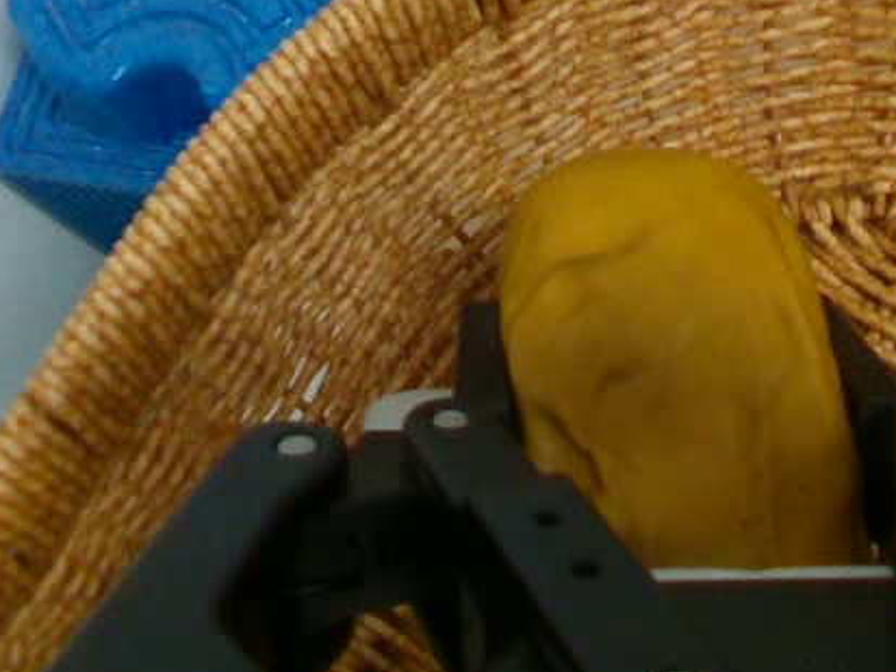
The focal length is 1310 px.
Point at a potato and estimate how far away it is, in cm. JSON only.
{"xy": [675, 371], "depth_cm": 15.6}
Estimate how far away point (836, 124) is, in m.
0.250
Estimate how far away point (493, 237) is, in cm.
25.2
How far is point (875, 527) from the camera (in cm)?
14.9
